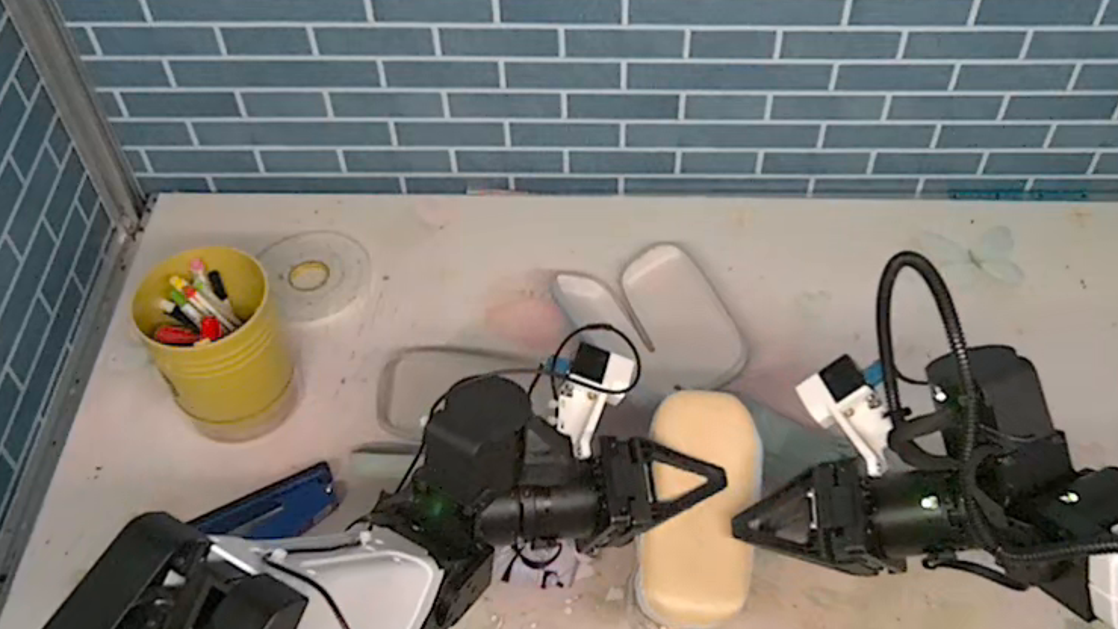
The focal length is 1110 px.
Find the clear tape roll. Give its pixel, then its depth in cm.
(313, 277), 116.5 cm
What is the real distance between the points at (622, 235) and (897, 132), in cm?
31.8
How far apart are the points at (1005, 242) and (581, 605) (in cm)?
62.0
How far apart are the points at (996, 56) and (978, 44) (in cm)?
3.2
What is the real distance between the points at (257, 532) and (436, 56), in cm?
49.4
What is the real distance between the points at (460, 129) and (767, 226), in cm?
35.3
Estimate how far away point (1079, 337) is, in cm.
114.0
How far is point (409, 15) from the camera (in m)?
1.086
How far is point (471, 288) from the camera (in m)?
1.154
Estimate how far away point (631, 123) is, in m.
1.195
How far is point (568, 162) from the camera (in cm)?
123.8
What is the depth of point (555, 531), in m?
0.778
